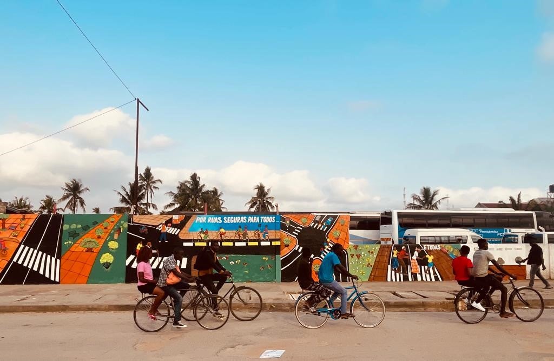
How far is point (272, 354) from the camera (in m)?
6.750
